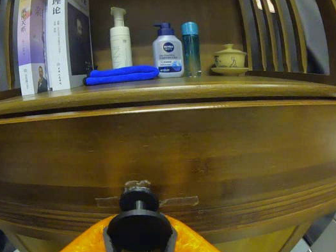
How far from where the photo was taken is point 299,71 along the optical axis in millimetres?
295

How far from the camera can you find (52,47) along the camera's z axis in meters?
0.297

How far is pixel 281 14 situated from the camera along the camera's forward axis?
30.0 cm

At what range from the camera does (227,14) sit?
487 millimetres

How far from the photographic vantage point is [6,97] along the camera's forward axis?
30.0 cm

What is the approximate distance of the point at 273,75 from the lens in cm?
38.1

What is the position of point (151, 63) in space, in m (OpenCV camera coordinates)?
(-0.039, -0.185, 0.514)

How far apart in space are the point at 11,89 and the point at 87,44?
20.4 centimetres

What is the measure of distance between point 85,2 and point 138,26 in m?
0.156

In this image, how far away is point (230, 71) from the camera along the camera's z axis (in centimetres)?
43.0

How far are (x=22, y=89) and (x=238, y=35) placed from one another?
53.7cm

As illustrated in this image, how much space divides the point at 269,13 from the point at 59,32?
0.415 metres

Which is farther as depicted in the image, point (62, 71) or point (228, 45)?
point (228, 45)

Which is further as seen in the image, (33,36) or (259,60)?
(259,60)

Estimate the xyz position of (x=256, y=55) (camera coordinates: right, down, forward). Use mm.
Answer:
(222, -201, 461)

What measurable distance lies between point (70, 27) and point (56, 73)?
102 mm

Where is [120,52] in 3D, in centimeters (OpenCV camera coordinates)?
(-9.6, -17.6, 40.3)

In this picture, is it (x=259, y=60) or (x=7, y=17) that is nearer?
(x=7, y=17)

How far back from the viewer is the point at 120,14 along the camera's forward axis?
0.391 metres

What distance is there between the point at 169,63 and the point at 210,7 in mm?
265

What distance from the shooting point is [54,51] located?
0.984 feet
